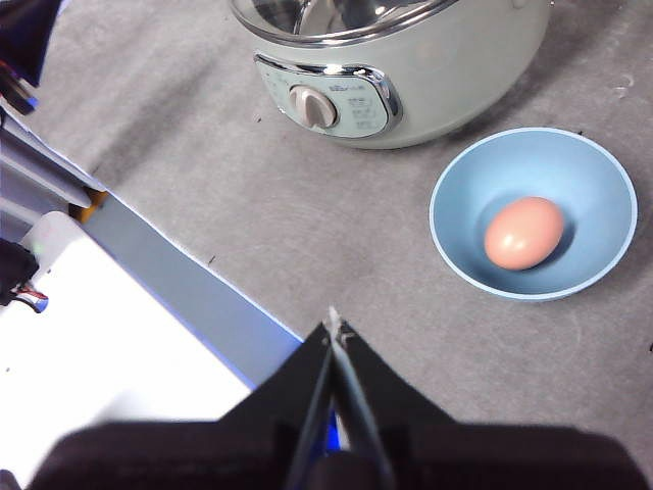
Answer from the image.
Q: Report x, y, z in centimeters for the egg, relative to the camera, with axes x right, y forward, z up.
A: (12.4, 30.5, 0.7)
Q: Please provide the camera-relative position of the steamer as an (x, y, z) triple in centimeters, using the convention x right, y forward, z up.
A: (6.3, 30.9, 11.5)
